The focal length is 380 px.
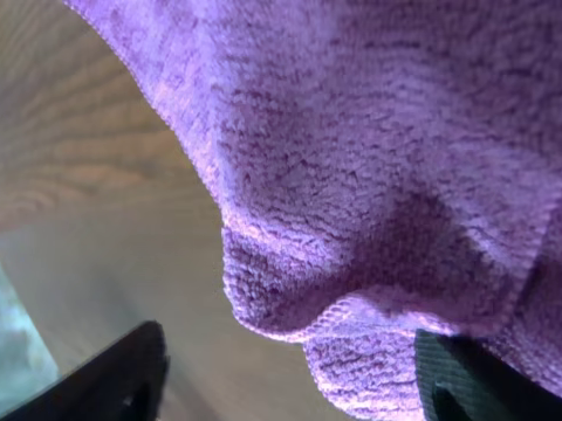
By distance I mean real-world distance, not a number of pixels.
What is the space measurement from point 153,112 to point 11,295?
3.184ft

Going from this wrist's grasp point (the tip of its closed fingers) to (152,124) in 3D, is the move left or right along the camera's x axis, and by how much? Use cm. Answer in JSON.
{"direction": "left", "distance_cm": 5.5}

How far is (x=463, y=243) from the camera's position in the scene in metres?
0.085

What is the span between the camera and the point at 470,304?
86mm

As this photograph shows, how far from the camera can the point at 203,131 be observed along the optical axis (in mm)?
130

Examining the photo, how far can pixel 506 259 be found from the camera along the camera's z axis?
0.079 meters

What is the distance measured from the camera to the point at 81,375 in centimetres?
6.9

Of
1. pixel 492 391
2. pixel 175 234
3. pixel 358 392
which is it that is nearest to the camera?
pixel 492 391

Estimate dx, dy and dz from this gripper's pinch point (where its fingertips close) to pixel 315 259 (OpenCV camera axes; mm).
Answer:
(9, -21, 11)

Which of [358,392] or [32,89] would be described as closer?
[358,392]

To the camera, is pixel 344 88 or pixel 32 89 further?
pixel 32 89

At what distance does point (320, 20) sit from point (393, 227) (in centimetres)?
5.0

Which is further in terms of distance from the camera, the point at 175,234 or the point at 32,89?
the point at 32,89

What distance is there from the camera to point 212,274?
0.180 meters

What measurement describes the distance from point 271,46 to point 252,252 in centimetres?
5.8

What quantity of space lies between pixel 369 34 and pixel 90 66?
0.491 ft

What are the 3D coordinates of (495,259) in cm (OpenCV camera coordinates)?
(4.6, 1.0, 8.1)

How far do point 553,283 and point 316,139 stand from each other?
5.9 centimetres

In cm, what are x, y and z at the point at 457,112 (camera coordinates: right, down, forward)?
(3.4, -1.9, 7.3)

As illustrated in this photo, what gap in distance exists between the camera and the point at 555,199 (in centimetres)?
7.0

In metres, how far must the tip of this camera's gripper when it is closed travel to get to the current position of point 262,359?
0.094

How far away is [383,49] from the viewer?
7.5 cm

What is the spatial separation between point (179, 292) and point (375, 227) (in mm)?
149

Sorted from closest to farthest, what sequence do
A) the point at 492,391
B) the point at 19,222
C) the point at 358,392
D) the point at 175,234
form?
the point at 492,391, the point at 358,392, the point at 175,234, the point at 19,222

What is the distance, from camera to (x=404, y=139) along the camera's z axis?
0.082 metres

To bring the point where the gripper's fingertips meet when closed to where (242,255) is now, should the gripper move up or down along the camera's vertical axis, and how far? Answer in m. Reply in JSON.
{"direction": "up", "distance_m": 0.021}

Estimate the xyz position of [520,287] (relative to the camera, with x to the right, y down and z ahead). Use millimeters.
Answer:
(51, 16, 80)
